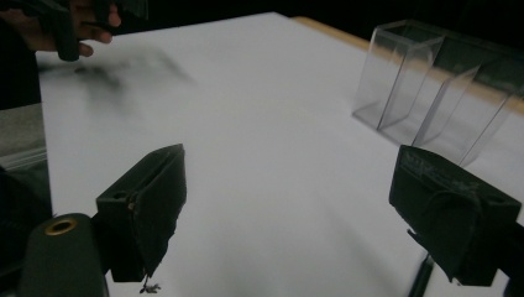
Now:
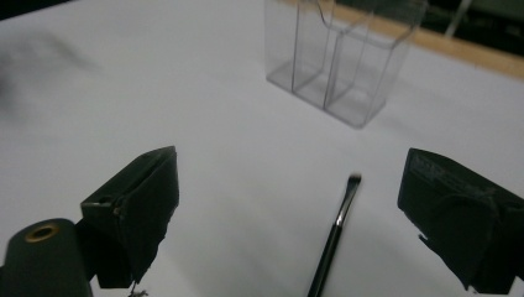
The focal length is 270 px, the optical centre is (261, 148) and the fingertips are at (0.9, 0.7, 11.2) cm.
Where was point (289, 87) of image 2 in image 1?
[376, 125]
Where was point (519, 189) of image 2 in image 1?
out of view
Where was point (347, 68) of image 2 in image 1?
[438, 120]
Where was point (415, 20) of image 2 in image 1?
[520, 85]
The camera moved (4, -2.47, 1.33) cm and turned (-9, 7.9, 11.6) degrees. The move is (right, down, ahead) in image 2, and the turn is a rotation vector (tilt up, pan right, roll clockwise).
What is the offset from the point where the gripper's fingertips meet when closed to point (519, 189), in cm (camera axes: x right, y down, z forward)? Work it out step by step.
Same point in image 1: out of view, so can't triangulate
Depth by eye ~ 21.4 cm
Right of the camera ~ 20.7 cm
Down from the camera ~ 3.3 cm
From the fingertips = (right, down, depth) - fingertips = (20.7, 3.3, 21.4) - (0.9, 0.7, 11.2) = (19.8, 2.6, 10.2) cm
Between the fingers? no
